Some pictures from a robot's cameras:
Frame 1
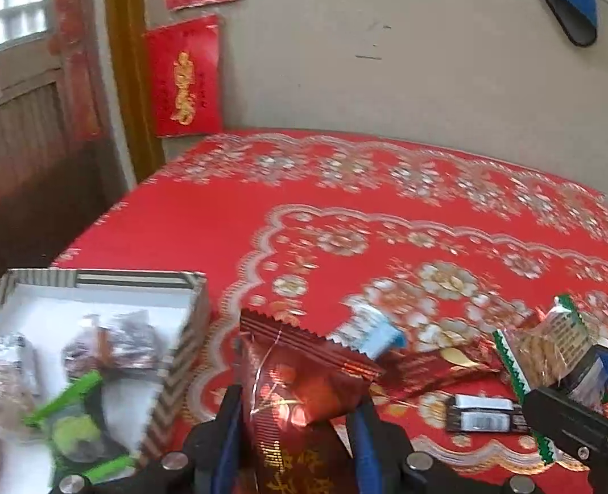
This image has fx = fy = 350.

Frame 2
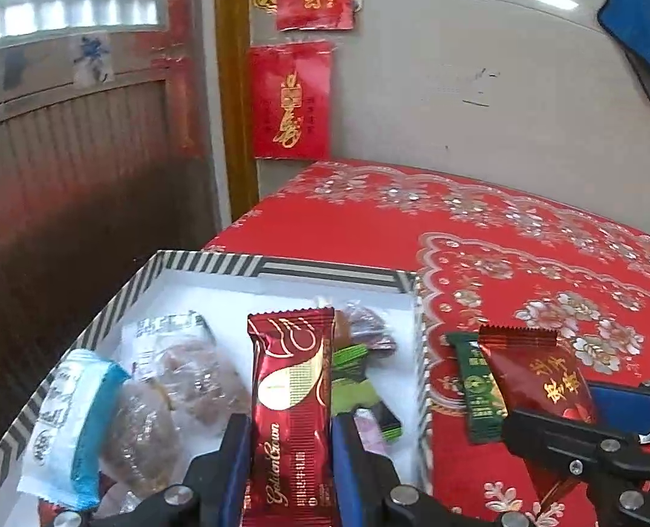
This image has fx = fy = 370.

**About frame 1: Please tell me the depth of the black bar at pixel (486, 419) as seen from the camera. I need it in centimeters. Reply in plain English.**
The depth is 17.6 cm.

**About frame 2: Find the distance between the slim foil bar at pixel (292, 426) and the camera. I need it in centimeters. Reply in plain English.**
It's roughly 11.0 cm from the lens.

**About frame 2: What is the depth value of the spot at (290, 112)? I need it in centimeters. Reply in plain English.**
It's 72.5 cm away.

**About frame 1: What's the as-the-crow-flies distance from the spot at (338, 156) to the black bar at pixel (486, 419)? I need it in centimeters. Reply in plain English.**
About 44.0 cm apart.

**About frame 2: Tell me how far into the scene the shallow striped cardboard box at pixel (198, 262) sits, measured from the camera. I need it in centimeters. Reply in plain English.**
Depth: 30.5 cm.

